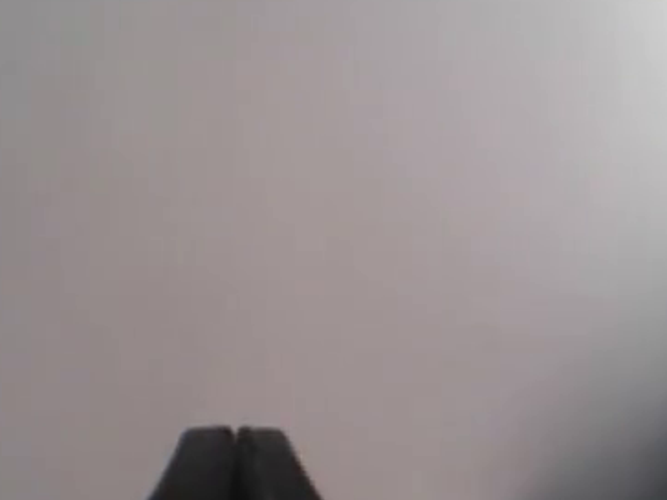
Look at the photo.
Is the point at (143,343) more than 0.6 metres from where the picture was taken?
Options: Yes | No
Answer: No
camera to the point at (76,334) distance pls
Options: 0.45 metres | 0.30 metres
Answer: 0.45 metres
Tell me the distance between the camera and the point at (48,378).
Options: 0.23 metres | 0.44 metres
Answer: 0.44 metres
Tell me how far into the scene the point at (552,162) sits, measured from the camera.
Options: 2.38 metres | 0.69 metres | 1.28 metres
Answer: 0.69 metres
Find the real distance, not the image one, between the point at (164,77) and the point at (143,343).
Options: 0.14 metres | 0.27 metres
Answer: 0.14 metres
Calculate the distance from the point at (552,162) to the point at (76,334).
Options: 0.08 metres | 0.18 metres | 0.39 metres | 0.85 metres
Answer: 0.39 metres
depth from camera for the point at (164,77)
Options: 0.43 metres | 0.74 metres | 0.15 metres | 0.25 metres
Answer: 0.43 metres
